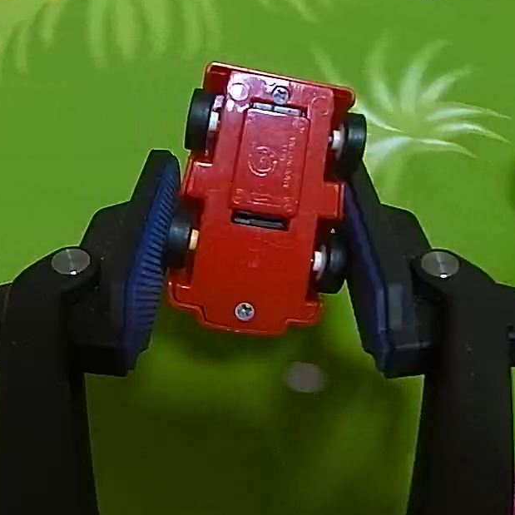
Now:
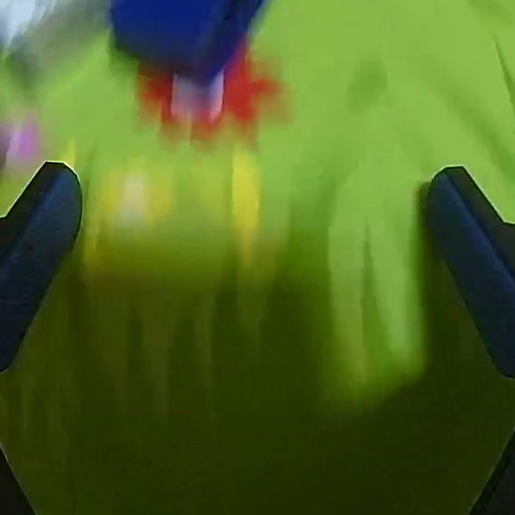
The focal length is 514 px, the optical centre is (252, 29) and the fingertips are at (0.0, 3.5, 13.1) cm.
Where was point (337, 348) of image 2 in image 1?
[87, 43]
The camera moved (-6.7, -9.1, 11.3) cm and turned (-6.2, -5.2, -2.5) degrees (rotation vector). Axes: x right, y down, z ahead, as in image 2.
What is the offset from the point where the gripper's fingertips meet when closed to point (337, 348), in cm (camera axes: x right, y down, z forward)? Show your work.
Match in image 1: (87, 43)
Lens distortion: too large to triangulate
Estimated depth: about 9.5 cm
Right of the camera: about 1.8 cm
Down from the camera: about 7.0 cm
From the fingertips = (right, down, depth) - fingertips = (1.8, 7.0, 9.5) - (0.0, 3.5, 13.1) = (1.8, 3.5, -3.6) cm
Is that point where the fingertips would close? no
